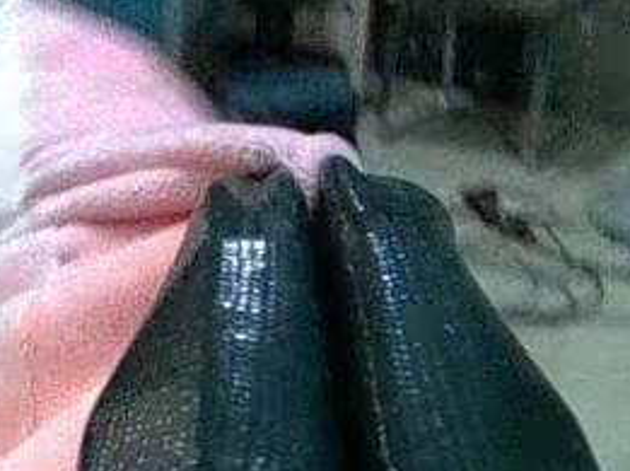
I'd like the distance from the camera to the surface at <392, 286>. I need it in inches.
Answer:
2.9 in
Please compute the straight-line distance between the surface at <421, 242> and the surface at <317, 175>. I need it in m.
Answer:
0.017 m
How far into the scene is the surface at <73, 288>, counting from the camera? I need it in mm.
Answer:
110 mm
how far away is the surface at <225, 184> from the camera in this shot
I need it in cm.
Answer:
8.9 cm
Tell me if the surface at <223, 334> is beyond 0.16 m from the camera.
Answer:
no
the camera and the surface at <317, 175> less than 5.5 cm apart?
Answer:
no
